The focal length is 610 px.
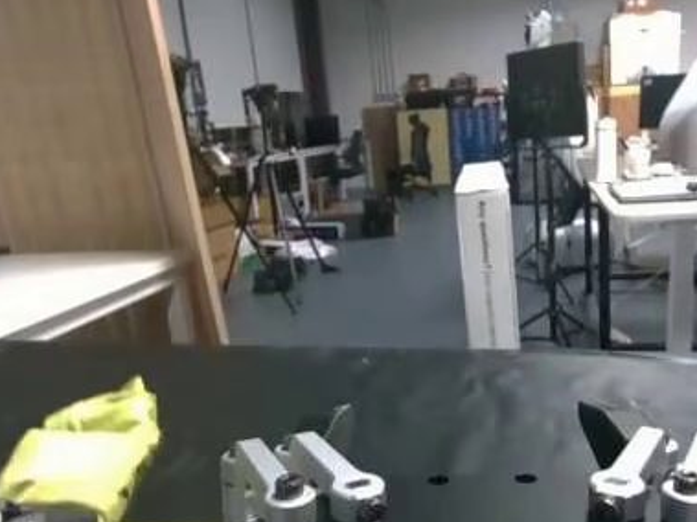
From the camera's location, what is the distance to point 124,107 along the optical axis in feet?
5.568

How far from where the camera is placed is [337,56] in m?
7.587

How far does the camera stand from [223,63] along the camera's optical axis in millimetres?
6773

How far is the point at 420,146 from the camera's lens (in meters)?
7.521

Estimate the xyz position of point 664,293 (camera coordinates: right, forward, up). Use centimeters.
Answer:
(171.0, 306.1, -17.3)

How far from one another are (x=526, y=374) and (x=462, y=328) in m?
2.471

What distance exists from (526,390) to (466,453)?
0.375 feet

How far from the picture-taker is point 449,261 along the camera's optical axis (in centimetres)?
425.7

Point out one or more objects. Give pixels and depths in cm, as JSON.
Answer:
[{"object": "shirt", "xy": [78, 458], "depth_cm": 29.6}]

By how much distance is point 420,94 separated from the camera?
7.441 m

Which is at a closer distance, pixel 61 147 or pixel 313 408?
pixel 313 408

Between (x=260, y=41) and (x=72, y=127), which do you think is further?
(x=260, y=41)

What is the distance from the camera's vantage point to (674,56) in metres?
6.250

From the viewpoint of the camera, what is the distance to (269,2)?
24.092ft

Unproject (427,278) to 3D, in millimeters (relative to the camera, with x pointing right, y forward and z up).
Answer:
(528, 3951, -115)

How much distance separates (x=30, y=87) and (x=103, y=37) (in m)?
0.246

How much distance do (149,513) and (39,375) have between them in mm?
374

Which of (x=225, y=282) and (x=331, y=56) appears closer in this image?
(x=225, y=282)
